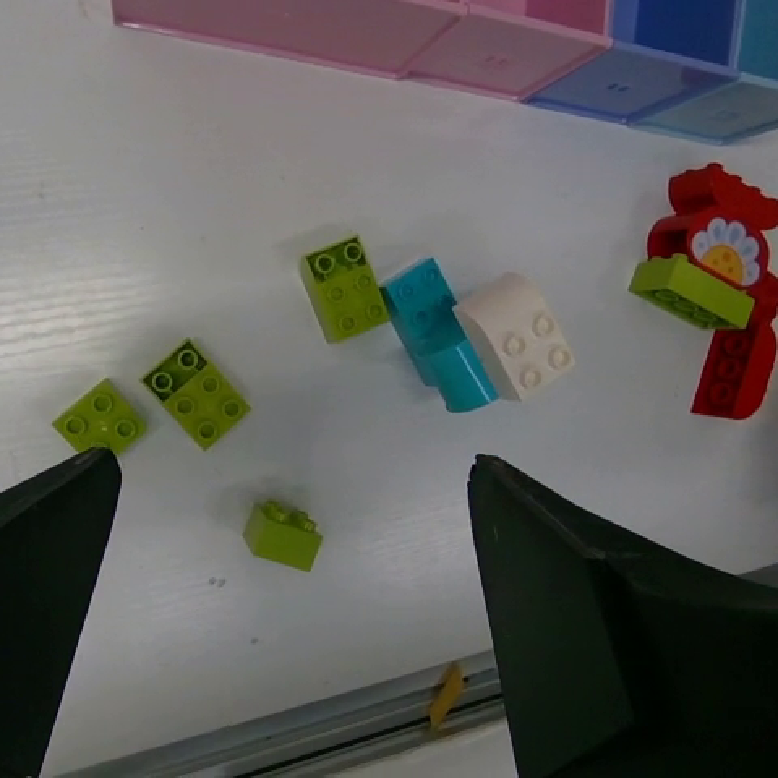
Which way, and how far, should the hand shift sideways to be centered on the small red plastic brick seen at (x=741, y=357) in inches? Right 10.7 inches
In order to align with the small lime brick seen at (x=101, y=420), should the arm translate left or right? Left
How far is the small red plastic brick seen at (x=741, y=357) in front of your fingers, counting only the direction they point in inches? Around 7.4 inches
tool tip to the periwinkle bin seen at (x=619, y=80), distance please
Use inches. Around 11.8 inches
